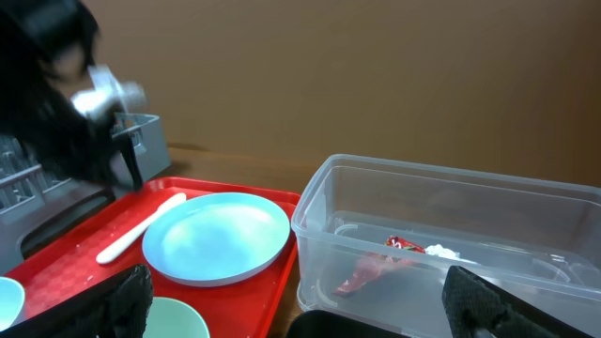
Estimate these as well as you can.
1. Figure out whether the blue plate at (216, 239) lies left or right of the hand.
left
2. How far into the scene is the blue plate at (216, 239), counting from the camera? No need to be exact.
16 inches
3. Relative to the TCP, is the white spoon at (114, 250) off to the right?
no
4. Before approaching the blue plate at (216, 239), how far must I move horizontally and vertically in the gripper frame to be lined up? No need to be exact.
left 4 inches, then down 7 inches
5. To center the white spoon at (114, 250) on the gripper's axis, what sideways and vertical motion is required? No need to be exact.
left 9 inches, then down 7 inches
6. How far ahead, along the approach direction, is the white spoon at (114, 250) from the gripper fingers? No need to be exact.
9 inches
